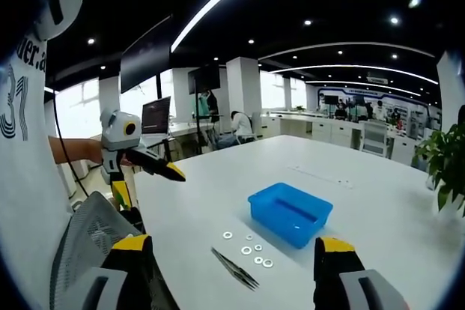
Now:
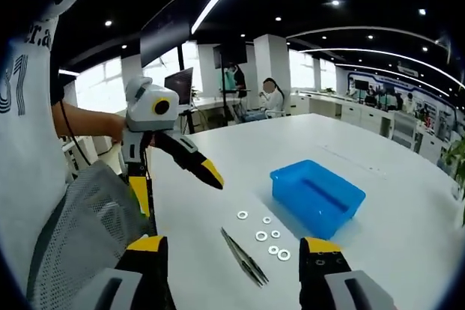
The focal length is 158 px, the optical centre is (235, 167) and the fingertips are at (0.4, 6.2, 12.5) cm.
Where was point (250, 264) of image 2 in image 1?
[241, 273]
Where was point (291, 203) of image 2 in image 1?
[269, 221]
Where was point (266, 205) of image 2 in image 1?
[247, 225]
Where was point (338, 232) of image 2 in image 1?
[311, 240]
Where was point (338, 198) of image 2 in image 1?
[308, 211]
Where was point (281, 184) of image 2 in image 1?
[258, 206]
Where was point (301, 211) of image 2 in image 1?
[278, 227]
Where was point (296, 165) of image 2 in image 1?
[270, 188]
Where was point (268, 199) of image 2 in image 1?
[248, 220]
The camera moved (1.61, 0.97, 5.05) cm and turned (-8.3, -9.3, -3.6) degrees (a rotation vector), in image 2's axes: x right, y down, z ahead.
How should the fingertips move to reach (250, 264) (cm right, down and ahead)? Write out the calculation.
Same point in image 1: (241, 273)
Lens distortion: too large to triangulate
Depth: about 19.5 cm
Right of the camera: about 2.2 cm
Down from the camera: about 13.9 cm
Offset = (right, down, depth) - fingertips = (2.2, 13.9, 19.5) - (0.4, 6.2, 12.5) = (1.8, 7.7, 7.0) cm
Between the fingers? no
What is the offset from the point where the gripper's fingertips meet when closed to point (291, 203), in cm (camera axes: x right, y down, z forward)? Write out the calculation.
Same point in image 1: (269, 221)
Lens distortion: small
Without the rotation = (269, 221) rotated by (8.3, 9.3, 3.6) degrees = (292, 201)
Parallax in y = 201 - 203 = -2 px, too small to triangulate
Depth: about 26.8 cm
Right of the camera: about 10.2 cm
Down from the camera: about 6.4 cm
Offset = (right, down, depth) - fingertips = (10.2, 6.4, 26.8) - (0.4, 6.2, 12.5) = (9.8, 0.2, 14.3) cm
Between the fingers? no
